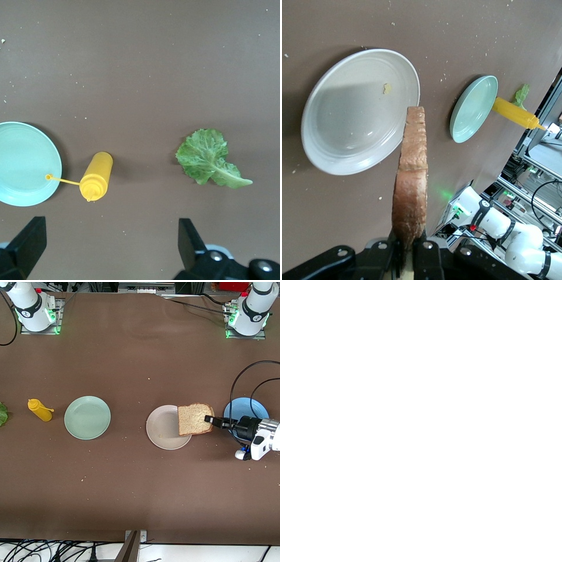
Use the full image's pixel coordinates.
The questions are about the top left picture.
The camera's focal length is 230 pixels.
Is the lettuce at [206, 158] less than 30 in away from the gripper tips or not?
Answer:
Yes.
